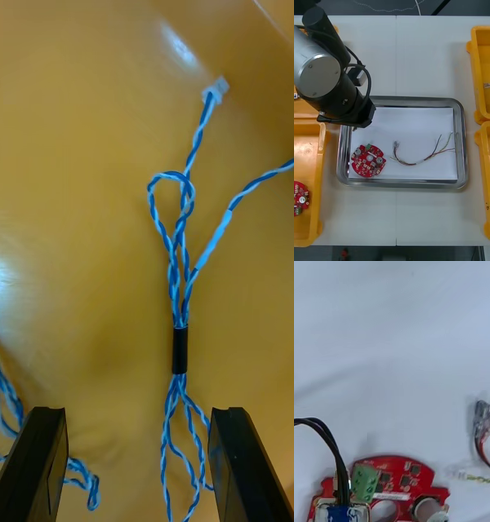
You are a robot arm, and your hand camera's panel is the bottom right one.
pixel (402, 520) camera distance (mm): 217
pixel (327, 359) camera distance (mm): 165
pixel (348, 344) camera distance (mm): 167
